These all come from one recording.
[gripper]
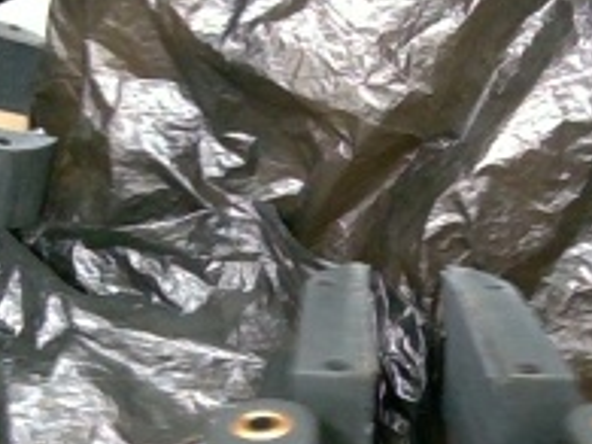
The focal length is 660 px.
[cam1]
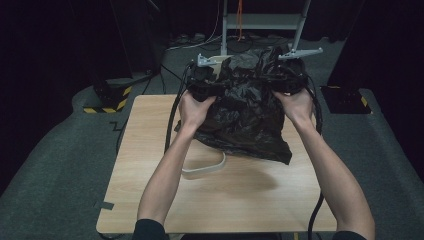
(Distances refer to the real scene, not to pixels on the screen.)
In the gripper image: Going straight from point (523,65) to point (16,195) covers 0.103 m.
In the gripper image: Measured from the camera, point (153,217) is 0.139 m away.
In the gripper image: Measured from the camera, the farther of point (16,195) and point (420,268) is point (16,195).
